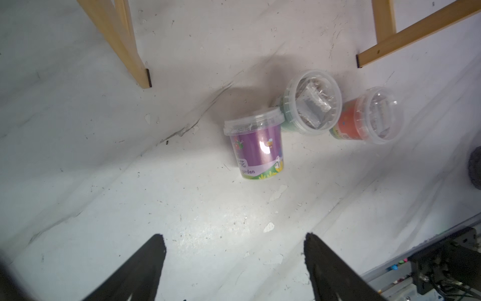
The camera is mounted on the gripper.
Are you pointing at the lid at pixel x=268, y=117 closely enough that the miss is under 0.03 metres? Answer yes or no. No.
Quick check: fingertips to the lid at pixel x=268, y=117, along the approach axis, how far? I'd say 10.5 centimetres.
